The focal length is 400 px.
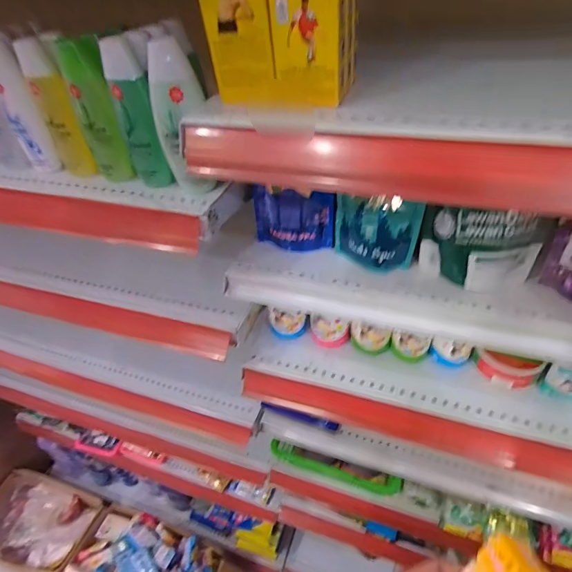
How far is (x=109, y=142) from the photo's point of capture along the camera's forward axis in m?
0.414

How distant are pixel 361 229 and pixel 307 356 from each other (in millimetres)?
208

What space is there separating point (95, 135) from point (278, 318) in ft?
0.993

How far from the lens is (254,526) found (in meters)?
1.143

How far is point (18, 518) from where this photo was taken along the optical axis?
4.307 ft

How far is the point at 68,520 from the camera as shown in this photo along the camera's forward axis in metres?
1.316

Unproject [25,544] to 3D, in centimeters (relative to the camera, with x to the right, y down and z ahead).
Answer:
(-82.8, 82.1, 126.0)

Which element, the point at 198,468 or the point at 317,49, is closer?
the point at 317,49

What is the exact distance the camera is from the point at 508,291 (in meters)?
0.379

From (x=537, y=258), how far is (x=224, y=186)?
31.6cm

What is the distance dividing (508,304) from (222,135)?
0.307 meters

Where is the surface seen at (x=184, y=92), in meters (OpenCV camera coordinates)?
(-0.090, -0.170, 0.348)

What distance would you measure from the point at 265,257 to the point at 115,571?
43.89 inches

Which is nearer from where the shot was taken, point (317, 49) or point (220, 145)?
point (317, 49)

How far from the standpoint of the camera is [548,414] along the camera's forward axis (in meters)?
0.454

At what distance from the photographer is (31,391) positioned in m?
1.184

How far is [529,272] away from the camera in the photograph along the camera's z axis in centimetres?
38.8

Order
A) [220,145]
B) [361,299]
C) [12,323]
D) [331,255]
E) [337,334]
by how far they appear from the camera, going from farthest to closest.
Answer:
[12,323]
[337,334]
[331,255]
[361,299]
[220,145]

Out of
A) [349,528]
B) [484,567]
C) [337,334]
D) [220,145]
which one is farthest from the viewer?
[349,528]

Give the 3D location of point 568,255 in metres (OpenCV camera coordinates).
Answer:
(0.254, -0.027, 0.356)

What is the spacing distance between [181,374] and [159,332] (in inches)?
5.84

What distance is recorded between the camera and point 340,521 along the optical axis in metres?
0.878
